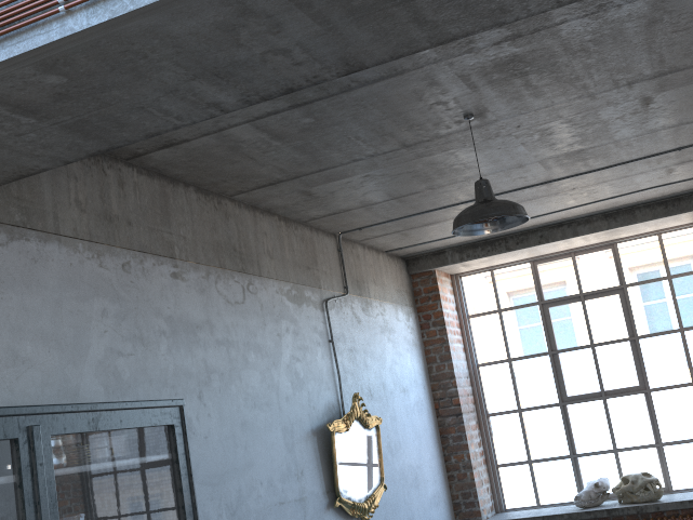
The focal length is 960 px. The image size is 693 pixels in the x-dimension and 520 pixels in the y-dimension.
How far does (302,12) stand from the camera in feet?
10.8

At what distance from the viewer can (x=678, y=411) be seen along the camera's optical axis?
430 inches

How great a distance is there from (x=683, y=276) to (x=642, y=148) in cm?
346

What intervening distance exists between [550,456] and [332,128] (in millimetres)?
6587

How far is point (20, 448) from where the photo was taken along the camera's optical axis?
3.71 meters

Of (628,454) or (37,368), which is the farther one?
(628,454)

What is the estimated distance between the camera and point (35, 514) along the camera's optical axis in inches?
146

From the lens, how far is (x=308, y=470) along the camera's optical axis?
7.58 meters

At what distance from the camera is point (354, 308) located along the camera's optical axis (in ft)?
30.7

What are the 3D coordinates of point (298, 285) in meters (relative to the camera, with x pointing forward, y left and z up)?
(8.21, 0.41, -0.22)

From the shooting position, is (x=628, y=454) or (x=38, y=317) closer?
(x=38, y=317)

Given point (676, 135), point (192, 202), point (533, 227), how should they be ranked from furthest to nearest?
point (533, 227)
point (676, 135)
point (192, 202)

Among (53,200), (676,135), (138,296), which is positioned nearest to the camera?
(53,200)

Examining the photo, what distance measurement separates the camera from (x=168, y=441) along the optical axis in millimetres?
4758

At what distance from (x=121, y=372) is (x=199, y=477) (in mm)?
981

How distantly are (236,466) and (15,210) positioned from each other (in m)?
2.51

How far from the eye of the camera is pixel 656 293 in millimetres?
11139

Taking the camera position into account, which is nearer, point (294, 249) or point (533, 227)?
point (294, 249)

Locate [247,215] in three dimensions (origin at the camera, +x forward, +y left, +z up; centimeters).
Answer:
(754, 79, 35)

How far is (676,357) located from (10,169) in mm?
8577

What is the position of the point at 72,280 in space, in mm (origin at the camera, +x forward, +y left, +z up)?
(5239, 1521, -115)

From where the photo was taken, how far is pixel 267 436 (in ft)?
23.1

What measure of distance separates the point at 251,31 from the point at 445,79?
7.92 ft
